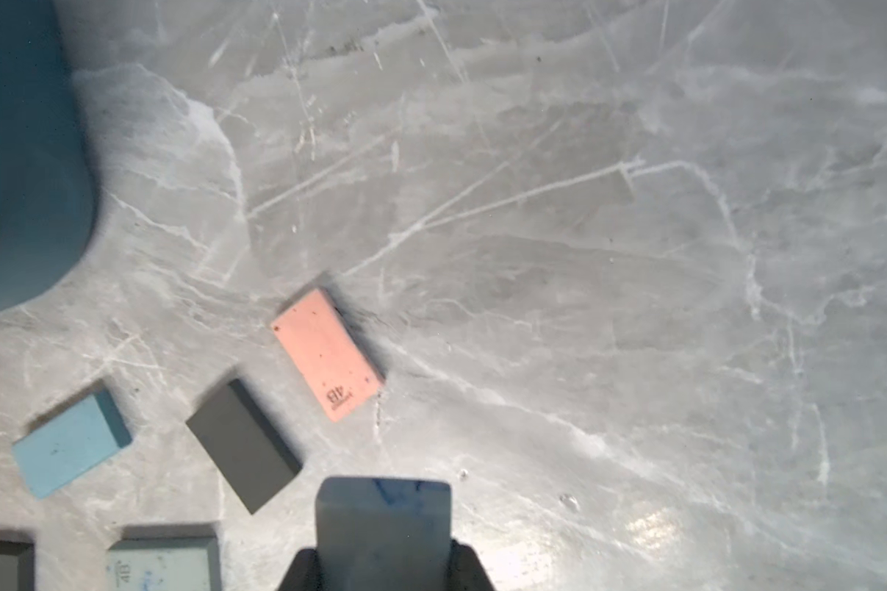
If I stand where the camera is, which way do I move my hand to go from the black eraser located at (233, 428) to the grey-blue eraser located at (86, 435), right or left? Left
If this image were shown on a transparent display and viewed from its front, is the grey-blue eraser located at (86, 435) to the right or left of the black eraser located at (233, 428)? Left
